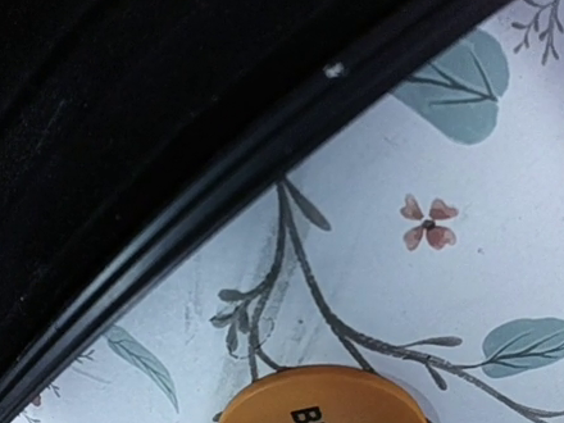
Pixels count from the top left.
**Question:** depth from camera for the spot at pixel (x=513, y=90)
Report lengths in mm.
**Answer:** Approximately 66 mm.

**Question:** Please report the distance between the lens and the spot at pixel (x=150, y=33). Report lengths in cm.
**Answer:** Approximately 6.1 cm.

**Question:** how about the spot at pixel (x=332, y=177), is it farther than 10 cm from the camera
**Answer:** No.

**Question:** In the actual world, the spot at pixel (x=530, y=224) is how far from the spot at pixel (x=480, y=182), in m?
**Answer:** Approximately 0.014 m.

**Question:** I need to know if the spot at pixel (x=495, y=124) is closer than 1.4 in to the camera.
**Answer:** No.

